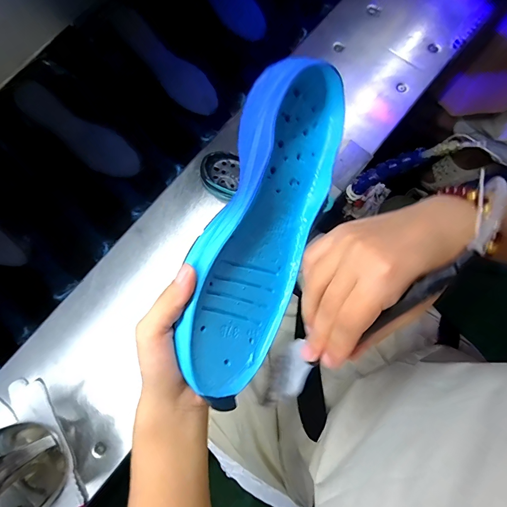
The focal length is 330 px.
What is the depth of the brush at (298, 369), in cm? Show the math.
Opposite edges: (259, 401), (469, 249)
Actual size parallel to the image plane ~ 17.0 cm
Size in pixels = sqrt((469 - 259)**2 + (401 - 249)**2) = 259 px
Distance = focal length * actual size / size in pixels = 330 * 17.0 / 259 = 21.7 cm
